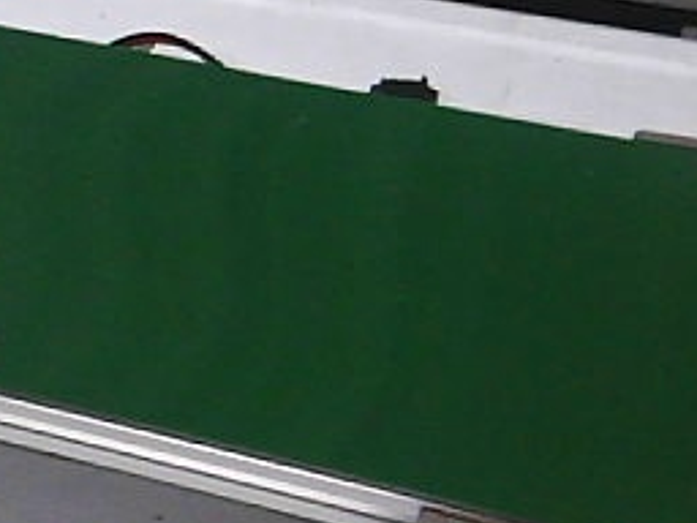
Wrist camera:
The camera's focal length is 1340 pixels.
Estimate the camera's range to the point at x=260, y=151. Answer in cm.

41.3 cm.

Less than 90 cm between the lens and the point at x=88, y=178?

Yes.

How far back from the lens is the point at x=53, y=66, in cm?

43.8 cm.

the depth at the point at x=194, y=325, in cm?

36.3 cm.

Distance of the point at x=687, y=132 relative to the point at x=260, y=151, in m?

0.198 m.

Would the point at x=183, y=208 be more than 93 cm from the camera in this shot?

No.

